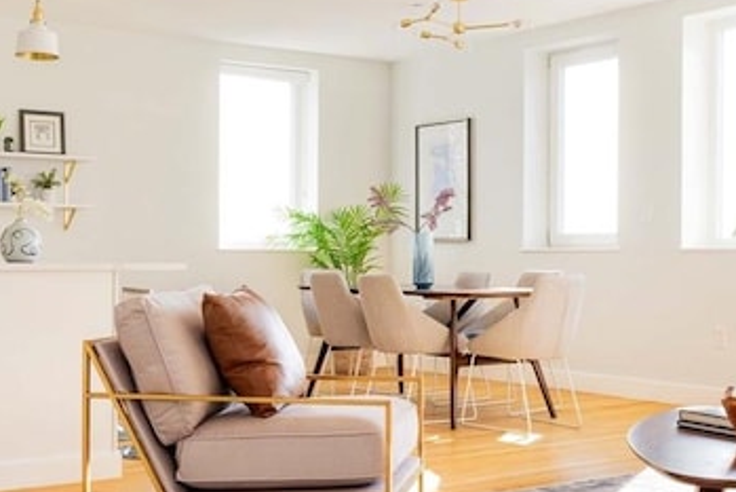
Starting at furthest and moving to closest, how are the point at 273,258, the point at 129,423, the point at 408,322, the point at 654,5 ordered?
the point at 273,258, the point at 654,5, the point at 408,322, the point at 129,423

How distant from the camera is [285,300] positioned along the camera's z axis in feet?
28.5

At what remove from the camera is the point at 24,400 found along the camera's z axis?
4.28 m

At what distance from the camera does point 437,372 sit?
8.52 m

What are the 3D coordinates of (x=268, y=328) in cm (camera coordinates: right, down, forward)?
(-28, 23, 308)

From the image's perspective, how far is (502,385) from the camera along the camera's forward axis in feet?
25.7

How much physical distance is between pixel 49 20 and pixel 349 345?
10.1ft

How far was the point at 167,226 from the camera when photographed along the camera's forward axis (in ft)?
26.5

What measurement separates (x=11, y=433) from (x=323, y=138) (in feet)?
16.5

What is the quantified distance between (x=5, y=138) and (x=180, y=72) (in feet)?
4.71

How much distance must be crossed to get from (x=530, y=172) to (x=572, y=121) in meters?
0.46

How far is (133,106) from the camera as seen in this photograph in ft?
26.0

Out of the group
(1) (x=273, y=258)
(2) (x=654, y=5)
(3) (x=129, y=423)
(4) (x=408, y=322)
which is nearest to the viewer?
(3) (x=129, y=423)

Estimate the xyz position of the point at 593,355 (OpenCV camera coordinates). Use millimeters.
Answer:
(1513, 738, 7495)

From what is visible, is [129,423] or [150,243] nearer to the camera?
[129,423]

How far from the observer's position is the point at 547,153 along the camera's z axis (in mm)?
8040

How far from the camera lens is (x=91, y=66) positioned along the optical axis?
773cm

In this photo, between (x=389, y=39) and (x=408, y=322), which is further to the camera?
(x=389, y=39)

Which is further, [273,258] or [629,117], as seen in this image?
[273,258]

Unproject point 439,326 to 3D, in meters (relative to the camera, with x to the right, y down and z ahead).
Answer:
(0.39, 0.44, 6.07)

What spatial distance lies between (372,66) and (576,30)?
2.09 metres

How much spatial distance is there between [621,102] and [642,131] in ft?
0.87

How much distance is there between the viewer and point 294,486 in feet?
8.88
